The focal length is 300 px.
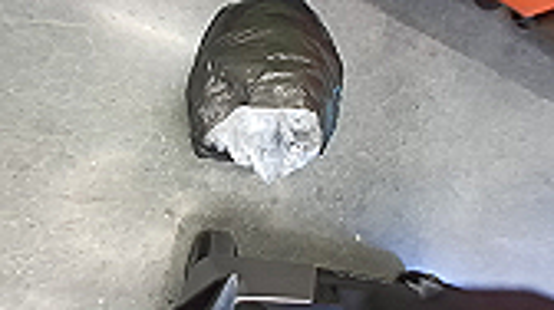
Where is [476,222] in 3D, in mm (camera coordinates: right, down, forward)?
(666, 226, 998)

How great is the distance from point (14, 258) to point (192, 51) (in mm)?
534

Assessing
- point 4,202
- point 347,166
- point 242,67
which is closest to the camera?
point 242,67

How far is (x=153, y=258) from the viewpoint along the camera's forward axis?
64.8 cm

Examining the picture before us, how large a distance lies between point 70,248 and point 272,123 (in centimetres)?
47.5

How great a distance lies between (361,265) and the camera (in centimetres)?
82.6

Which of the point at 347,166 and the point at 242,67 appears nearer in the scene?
the point at 242,67

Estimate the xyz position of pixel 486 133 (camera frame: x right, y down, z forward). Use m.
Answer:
(0.697, -0.072, 0.995)

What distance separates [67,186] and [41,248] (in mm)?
131

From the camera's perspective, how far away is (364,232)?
824mm

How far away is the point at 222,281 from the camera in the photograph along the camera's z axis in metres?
0.118

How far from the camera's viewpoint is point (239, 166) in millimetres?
688

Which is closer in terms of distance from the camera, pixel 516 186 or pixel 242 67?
pixel 242 67

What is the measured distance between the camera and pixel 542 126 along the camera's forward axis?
1.100 meters

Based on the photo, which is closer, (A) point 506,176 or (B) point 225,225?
(B) point 225,225

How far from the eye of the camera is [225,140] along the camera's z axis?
58.4cm

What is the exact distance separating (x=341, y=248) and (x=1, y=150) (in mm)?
767

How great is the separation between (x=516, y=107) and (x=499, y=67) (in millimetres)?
160

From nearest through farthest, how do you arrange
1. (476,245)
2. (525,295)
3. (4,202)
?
1. (525,295)
2. (4,202)
3. (476,245)

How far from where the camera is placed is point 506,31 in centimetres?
100.3

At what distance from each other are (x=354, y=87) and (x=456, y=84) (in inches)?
15.18

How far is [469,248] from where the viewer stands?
0.994 metres

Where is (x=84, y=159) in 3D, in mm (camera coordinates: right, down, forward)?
(-383, 10, 593)
